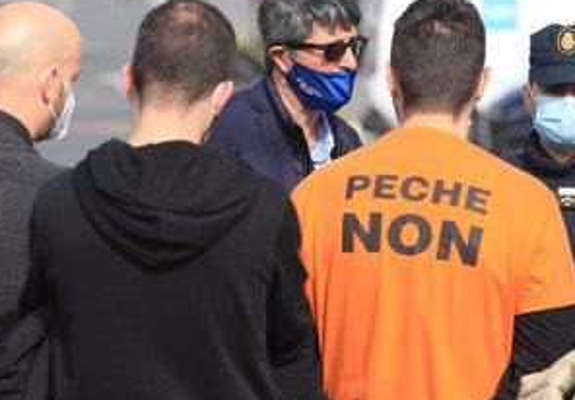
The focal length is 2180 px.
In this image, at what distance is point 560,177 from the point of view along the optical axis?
586cm

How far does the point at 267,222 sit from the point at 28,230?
58cm

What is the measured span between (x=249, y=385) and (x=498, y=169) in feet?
2.36

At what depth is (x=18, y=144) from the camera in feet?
15.9

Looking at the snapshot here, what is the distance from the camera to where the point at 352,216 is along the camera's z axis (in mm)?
4671

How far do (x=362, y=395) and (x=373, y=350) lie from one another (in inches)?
4.6

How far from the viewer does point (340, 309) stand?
4.71 m

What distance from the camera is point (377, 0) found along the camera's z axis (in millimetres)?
20353

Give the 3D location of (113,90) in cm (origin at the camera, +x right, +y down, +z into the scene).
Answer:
(-218, -138, 2749)

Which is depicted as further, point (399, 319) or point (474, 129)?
point (474, 129)

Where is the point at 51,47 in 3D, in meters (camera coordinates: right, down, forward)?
(-0.52, -0.34, 4.87)

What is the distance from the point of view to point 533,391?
14.6 feet

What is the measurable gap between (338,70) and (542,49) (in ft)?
1.78

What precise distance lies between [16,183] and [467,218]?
100cm

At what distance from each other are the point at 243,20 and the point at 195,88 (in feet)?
116

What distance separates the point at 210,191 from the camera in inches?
171

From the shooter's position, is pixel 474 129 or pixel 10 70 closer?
pixel 10 70

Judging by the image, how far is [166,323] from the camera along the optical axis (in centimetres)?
438

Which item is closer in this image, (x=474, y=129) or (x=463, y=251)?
(x=463, y=251)

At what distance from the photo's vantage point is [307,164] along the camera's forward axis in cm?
593

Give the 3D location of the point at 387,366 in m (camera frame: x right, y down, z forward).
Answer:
(0.21, 0.36, 4.67)
